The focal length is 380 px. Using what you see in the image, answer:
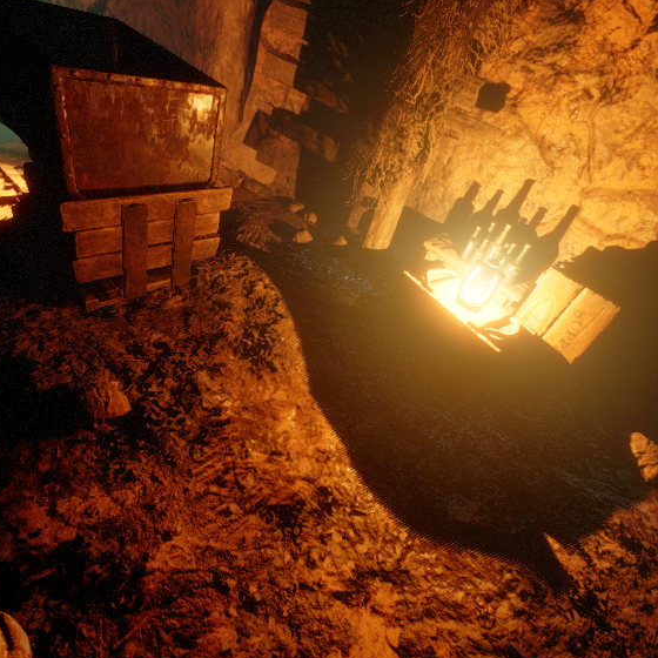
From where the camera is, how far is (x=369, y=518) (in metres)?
2.27

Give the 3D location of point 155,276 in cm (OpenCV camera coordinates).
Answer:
(-141, -43, 310)

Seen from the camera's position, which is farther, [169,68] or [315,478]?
[169,68]

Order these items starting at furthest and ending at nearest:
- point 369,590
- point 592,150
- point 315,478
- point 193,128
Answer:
point 592,150, point 193,128, point 315,478, point 369,590

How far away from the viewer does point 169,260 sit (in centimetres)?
299

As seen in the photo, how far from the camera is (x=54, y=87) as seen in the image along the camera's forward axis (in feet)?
6.18

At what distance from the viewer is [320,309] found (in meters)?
3.40

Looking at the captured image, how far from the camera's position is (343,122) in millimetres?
4522

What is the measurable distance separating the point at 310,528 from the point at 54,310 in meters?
2.25

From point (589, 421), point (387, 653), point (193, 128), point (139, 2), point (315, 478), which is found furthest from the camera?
point (139, 2)

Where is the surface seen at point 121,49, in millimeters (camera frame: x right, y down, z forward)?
(-1706, -2306, 3080)

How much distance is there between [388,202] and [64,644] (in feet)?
12.5

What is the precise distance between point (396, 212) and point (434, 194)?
678mm

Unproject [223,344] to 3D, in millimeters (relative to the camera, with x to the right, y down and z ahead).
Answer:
(-787, 115, 2862)

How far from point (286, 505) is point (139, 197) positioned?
2.13 m

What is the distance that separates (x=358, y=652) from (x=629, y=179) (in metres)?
3.91

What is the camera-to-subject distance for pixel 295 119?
4480 mm

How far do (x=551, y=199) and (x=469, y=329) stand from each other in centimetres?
186

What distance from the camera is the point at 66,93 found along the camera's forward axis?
6.38ft

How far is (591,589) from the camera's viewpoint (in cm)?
208

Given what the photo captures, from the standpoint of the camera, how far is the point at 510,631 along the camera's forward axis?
6.07 ft

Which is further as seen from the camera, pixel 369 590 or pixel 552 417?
pixel 552 417

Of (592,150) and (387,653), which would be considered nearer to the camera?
(387,653)
